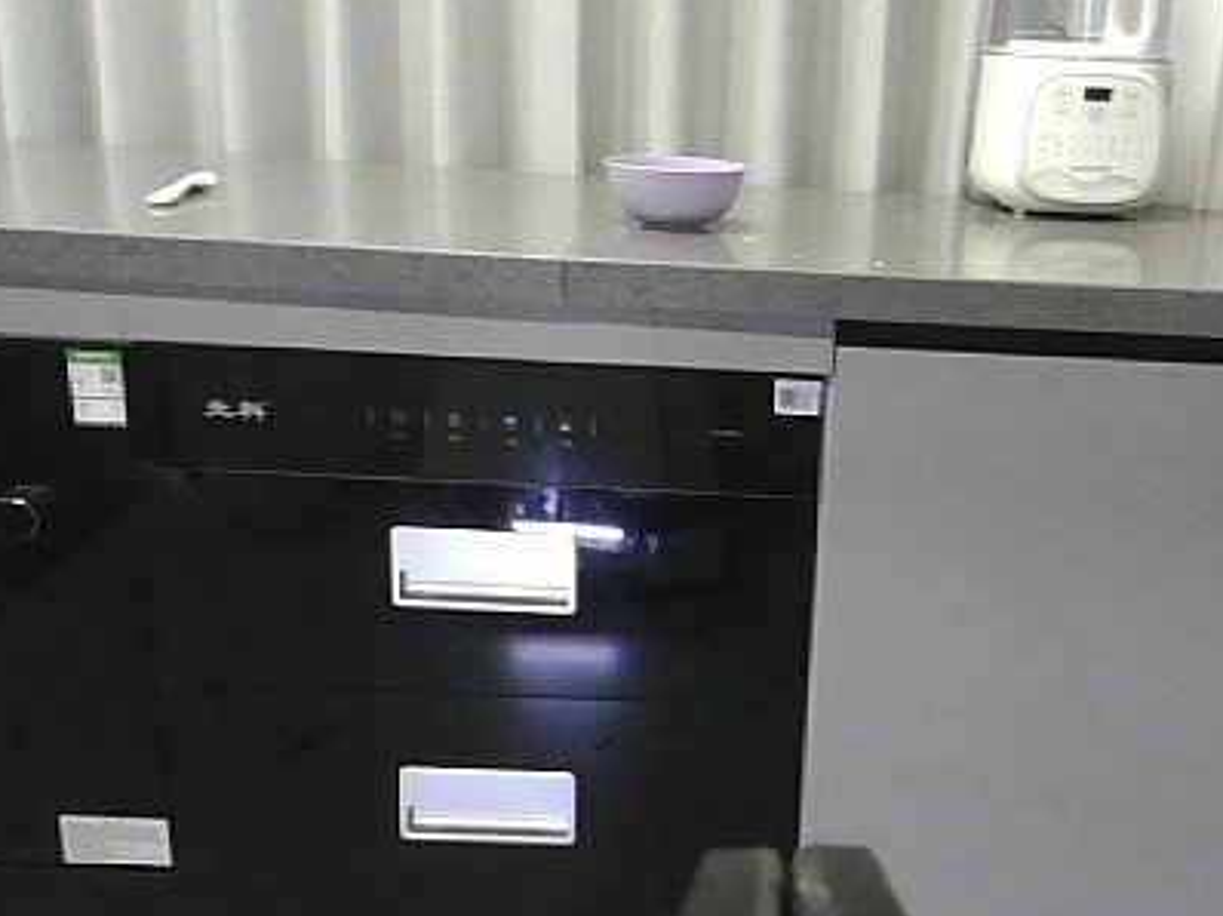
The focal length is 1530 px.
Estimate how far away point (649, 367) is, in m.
1.305
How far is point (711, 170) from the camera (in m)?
1.421
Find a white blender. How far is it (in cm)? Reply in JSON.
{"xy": [1070, 121], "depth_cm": 163.6}
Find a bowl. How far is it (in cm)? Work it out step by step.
Pixel: (665, 189)
Edges: (613, 192), (735, 192)
Size in pixels = 735 - 613 = 122 px
Actual size: about 11.4 cm
Distance from the camera = focal length * actual size / size in pixels = 1530 * 11.4 / 122 = 143.0 cm
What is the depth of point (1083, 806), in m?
1.467
